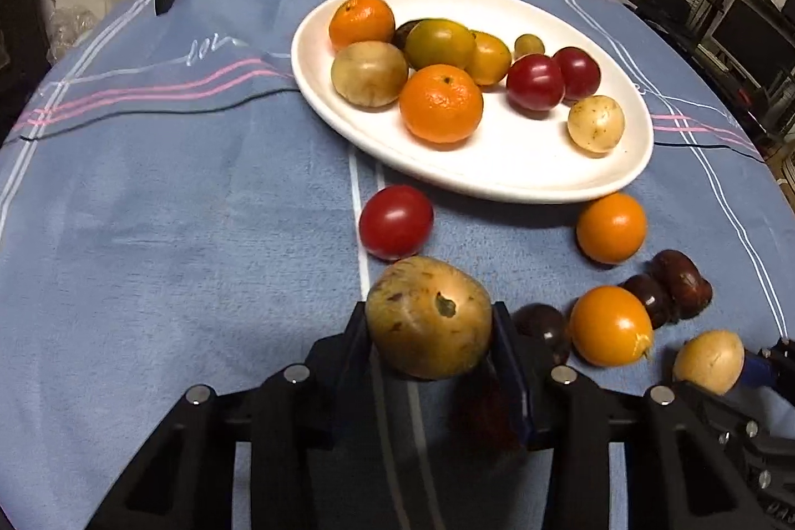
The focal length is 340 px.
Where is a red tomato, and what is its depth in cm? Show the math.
Pixel: (395, 221)
Edges: (373, 256), (418, 189)
Size in pixels = sqrt((418 - 373)^2 + (256 - 189)^2) = 81 px
Real size ≈ 3.3 cm
Depth = focal length * real size / size in pixels = 340 * 3.3 / 81 = 13.9 cm
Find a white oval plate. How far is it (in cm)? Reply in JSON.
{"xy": [484, 183], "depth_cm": 13.9}
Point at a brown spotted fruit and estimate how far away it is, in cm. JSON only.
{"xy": [429, 314], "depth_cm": 9.8}
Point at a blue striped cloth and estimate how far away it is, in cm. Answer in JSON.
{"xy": [151, 232], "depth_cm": 13.0}
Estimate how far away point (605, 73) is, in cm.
24.4
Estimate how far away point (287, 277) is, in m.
0.135
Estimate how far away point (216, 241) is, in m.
0.136
